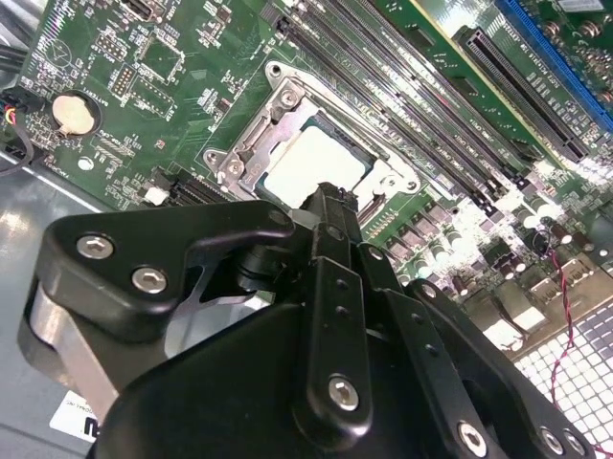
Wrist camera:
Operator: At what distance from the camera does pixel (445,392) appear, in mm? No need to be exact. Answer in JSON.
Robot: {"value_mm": 72}
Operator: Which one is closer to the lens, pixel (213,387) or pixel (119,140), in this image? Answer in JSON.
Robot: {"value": "pixel (213,387)"}
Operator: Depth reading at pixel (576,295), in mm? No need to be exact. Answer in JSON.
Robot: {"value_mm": 219}
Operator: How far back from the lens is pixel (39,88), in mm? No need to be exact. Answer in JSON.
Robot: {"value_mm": 186}
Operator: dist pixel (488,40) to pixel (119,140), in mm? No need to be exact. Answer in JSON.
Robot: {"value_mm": 185}
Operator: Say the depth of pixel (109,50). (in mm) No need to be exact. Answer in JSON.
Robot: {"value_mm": 177}
